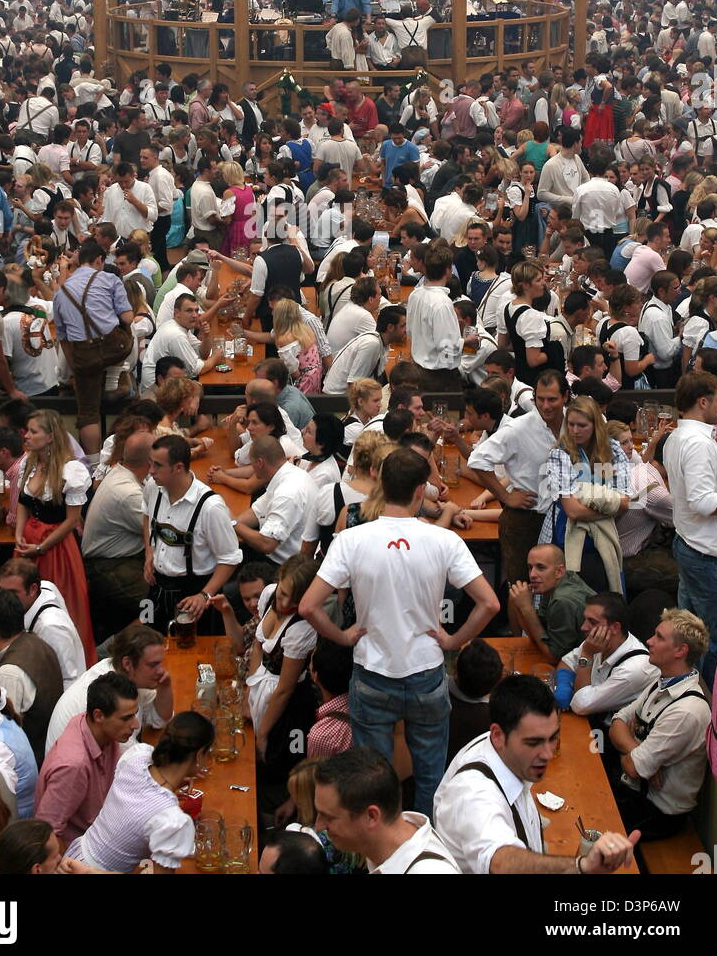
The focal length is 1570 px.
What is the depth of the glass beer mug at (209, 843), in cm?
455.9
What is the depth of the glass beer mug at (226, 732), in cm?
519.9
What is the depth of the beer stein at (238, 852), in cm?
459.8
